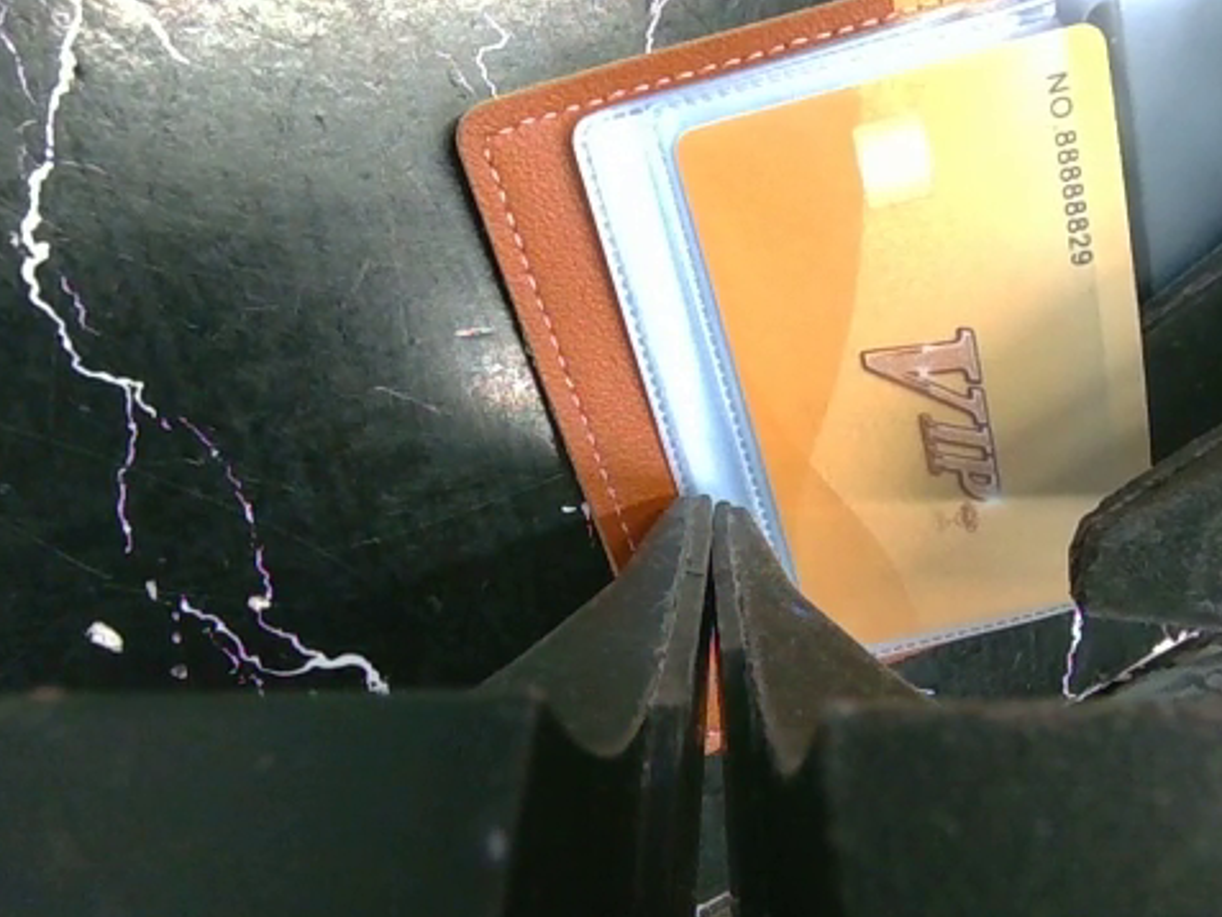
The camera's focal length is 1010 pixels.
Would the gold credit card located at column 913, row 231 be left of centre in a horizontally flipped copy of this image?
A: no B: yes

B

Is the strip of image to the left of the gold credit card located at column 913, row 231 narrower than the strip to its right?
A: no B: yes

A

